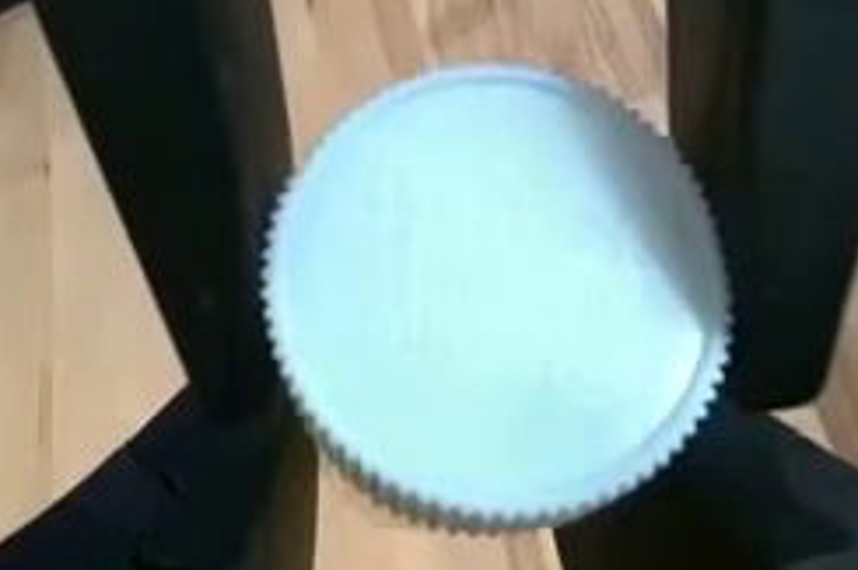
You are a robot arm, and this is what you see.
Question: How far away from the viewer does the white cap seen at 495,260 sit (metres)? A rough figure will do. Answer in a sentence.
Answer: The white cap seen at 495,260 appears at a camera distance of 0.07 m.

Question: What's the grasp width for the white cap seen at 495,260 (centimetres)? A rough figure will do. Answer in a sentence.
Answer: The true width of the white cap seen at 495,260 is 3 cm.

